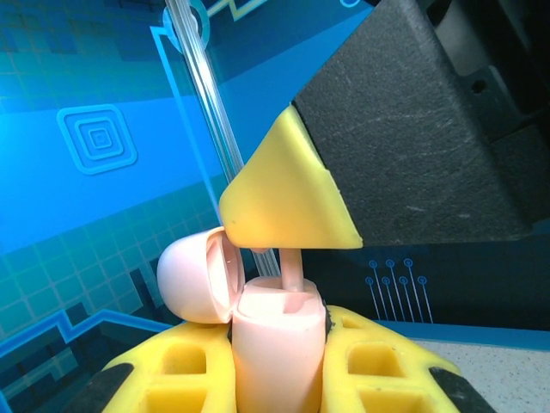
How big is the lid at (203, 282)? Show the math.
True size ≈ 1.9 cm
Edges: (190, 236), (214, 322)
Size in the image = sqrt((214 - 190)^2 + (322 - 236)^2) = 89 px
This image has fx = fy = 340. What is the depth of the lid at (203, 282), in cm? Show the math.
Distance = focal length * true size / size in the image = 340 * 1.9 / 89 = 7.3 cm
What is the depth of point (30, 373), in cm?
46.2
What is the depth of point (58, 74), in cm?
54.7
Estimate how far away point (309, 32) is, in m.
0.62
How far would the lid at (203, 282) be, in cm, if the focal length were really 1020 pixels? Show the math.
Distance = focal length * true size / size in the image = 1020 * 1.9 / 89 = 21.8 cm
